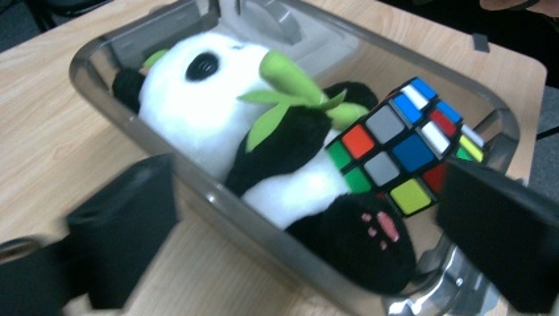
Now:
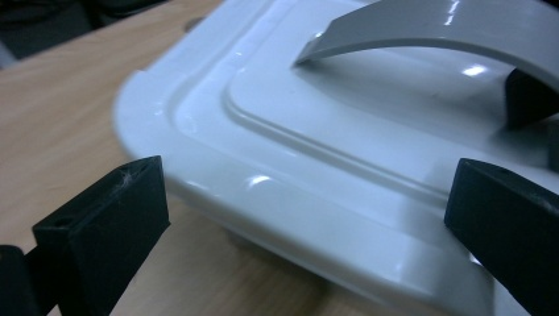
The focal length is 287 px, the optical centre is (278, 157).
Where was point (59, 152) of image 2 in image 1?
[59, 120]
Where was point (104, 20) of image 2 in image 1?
[55, 19]
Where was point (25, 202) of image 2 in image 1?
[40, 159]
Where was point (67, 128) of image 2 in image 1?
[61, 102]
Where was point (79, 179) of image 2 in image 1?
[82, 138]
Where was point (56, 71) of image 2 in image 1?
[37, 58]
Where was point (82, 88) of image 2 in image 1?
[66, 70]
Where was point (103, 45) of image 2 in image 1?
[76, 33]
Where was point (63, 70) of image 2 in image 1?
[44, 56]
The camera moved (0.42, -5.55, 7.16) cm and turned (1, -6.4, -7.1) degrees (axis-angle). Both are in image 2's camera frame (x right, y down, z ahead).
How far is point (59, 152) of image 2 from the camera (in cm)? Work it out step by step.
Match in image 1: (59, 120)
Lens distortion: small
Corrected for the turn = (59, 120) rotated by (-1, 6.4, 7.1) degrees = (112, 105)
Shift in x = 112 - 59 = 53 px
Pixels from centre = 112 - 278 = -166 px
Depth = (focal length * move right - pixels from centre * move ahead) / shift = (287 * 0.42 - (-166) * 7.16) / 53 = (120.54 - (-1188.56)) / 53 = 1309.1 / 53 = 24.7 cm
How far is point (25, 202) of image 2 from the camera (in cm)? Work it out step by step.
Match in image 1: (40, 159)
Lens distortion: small
Corrected for the turn = (40, 159) rotated by (-1, 6.4, 7.1) degrees = (91, 138)
Shift in x = 91 - 25 = 66 px
Pixels from centre = 91 - 278 = -187 px
Depth = (focal length * move right - pixels from centre * move ahead) / shift = (287 * 0.42 - (-187) * 7.16) / 66 = (120.54 - (-1338.92)) / 66 = 1459.46 / 66 = 22.1 cm
